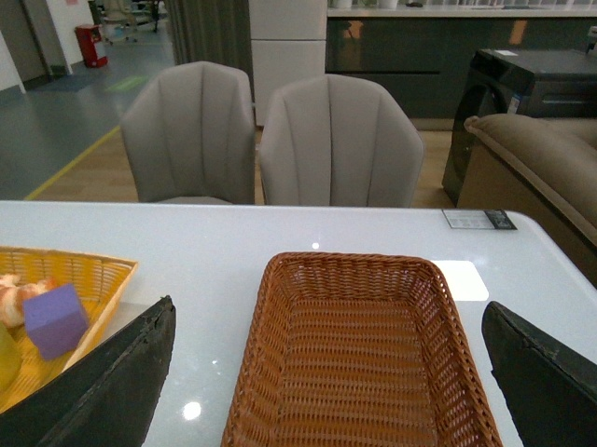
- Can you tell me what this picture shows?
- A robot's gripper reaches over a white table with an empty brown woven basket and a yellow container of colorful items, with grey chairs behind the table.
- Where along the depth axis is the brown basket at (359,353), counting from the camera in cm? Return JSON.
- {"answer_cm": 47.8}
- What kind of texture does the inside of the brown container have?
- A woven pattern with horizontal ridges
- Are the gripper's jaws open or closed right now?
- The gripper is open, with its two jaws spread wide apart.
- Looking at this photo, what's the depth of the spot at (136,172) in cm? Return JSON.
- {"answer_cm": 127.1}
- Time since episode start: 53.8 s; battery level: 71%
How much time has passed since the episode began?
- 53.8 seconds
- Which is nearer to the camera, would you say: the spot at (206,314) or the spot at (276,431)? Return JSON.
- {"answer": "spot at (276,431)"}
